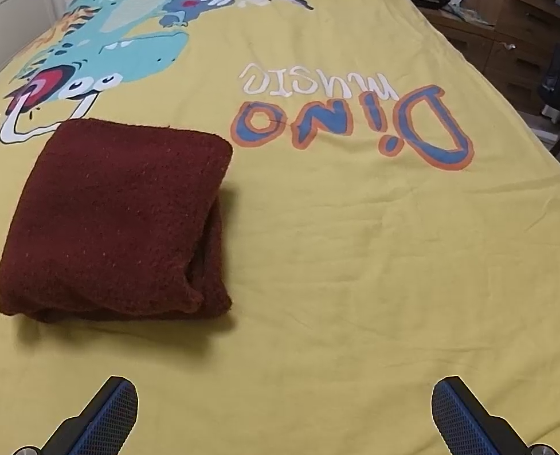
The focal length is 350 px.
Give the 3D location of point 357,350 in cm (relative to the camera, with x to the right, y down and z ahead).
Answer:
(7.0, 10.8, 29.6)

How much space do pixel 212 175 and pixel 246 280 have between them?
10.7 cm

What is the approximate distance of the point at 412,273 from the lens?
344 mm

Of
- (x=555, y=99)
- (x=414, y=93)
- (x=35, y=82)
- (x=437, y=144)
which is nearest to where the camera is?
(x=437, y=144)

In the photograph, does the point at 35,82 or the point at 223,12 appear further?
the point at 223,12

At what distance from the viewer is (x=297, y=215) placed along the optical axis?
1.289ft

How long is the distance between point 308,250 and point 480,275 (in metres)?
0.192

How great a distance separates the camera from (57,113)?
570 millimetres

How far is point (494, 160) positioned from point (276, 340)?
16.63 inches

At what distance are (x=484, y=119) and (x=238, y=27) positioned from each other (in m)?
0.609

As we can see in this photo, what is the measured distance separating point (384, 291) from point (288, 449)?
17.4 centimetres

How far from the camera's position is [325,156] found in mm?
449

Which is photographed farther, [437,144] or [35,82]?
[35,82]

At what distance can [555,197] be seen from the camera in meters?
0.426

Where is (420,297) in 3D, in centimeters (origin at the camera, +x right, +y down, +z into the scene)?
(13.9, 6.6, 32.7)

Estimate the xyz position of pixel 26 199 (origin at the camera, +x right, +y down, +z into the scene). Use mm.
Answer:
(-271, -41, 311)

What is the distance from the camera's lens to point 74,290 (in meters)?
0.269

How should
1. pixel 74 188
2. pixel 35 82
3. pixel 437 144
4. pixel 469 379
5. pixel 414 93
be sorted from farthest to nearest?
1. pixel 35 82
2. pixel 414 93
3. pixel 437 144
4. pixel 74 188
5. pixel 469 379

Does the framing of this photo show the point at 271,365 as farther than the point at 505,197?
No

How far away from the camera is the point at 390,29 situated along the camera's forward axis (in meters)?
0.831

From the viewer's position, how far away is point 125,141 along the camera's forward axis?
0.365 metres

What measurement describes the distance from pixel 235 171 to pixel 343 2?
90.4 cm

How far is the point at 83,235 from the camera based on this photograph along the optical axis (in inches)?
11.58
